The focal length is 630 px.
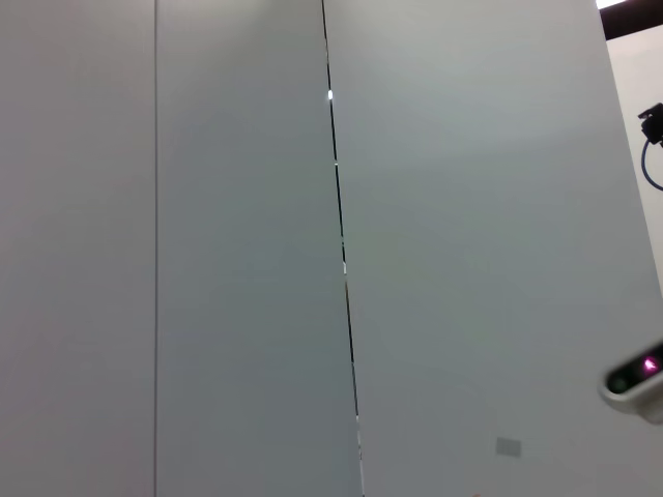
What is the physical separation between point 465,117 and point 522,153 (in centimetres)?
10.2

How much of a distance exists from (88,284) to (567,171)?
610 millimetres

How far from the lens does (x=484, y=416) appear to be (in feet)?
2.664

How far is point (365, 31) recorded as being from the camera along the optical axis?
1.033 metres

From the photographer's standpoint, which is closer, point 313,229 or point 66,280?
point 66,280

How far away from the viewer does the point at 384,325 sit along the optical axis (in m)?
0.902

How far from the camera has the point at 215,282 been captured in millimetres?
681

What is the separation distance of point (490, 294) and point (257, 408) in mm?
346

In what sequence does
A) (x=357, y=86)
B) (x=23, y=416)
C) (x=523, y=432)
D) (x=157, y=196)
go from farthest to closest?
(x=357, y=86) > (x=523, y=432) > (x=157, y=196) > (x=23, y=416)

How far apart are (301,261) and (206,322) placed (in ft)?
0.748

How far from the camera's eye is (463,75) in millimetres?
927

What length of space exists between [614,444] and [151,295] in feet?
1.807

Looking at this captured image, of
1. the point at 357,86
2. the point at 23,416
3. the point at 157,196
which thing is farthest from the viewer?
the point at 357,86

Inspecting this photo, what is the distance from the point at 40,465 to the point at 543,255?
0.623 m

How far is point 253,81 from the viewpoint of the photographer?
84.1 cm

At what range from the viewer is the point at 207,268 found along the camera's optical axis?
673 millimetres

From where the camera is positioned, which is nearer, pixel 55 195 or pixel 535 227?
pixel 55 195

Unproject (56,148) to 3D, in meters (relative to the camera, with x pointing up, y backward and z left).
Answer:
(0.084, -0.520, 0.219)

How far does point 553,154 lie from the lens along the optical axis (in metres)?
0.842

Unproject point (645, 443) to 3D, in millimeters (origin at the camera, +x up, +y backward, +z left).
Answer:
(-220, -726, -366)

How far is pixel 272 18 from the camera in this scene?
931 mm

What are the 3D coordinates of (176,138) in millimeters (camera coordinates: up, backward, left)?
(120, -668, 156)
